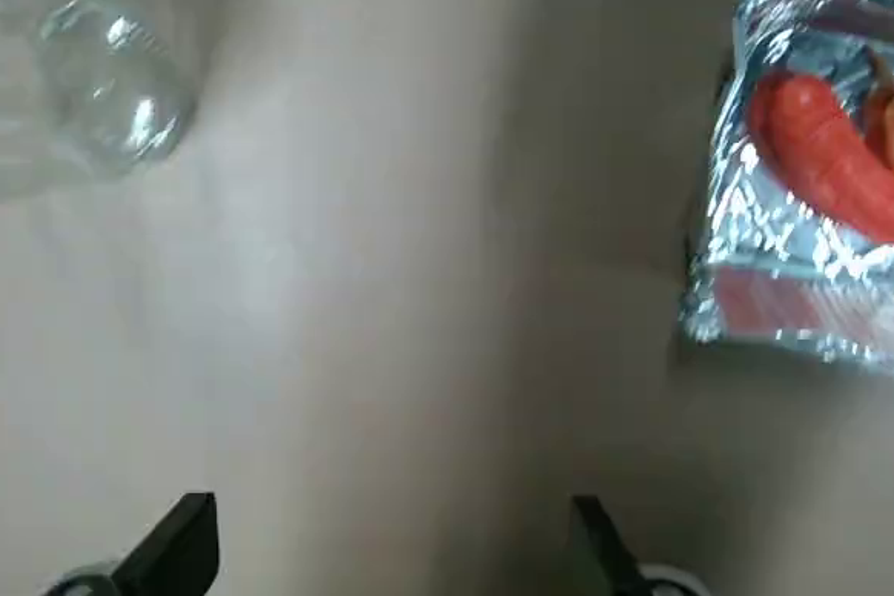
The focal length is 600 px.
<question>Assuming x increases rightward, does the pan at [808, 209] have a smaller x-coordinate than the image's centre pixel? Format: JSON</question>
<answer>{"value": "no"}</answer>
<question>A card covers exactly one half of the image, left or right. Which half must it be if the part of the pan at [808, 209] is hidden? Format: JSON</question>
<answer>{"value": "right"}</answer>
